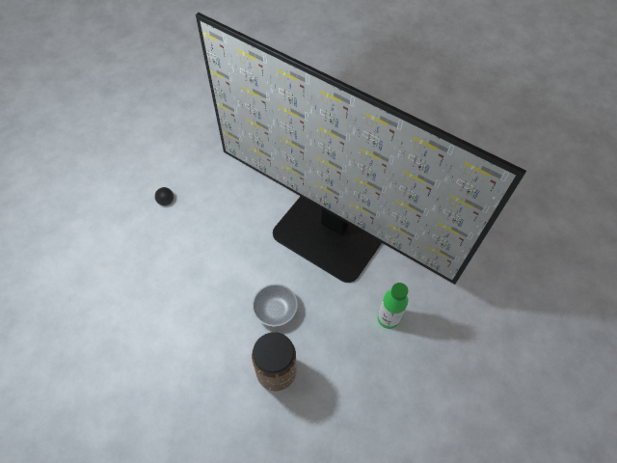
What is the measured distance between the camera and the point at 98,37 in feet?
4.82

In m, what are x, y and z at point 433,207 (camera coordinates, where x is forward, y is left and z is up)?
(0.848, -0.209, 0.040)

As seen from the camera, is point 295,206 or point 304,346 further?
point 295,206

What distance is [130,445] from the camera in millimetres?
917

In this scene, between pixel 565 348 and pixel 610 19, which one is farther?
pixel 610 19

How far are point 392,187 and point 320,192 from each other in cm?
19.5

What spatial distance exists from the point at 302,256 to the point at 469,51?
2.702 feet

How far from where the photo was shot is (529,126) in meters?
1.32

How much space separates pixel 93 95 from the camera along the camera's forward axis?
135.3cm

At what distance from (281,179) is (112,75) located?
2.149ft

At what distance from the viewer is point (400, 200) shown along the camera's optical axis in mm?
886

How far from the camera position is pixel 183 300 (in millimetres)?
1060

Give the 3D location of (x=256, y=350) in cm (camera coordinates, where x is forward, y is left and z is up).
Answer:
(88.0, 9.0, -20.7)

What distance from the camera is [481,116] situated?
4.372 ft

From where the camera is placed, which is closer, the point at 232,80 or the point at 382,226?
the point at 232,80

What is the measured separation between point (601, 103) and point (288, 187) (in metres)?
0.91

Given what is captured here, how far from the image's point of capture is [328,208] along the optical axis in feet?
3.47
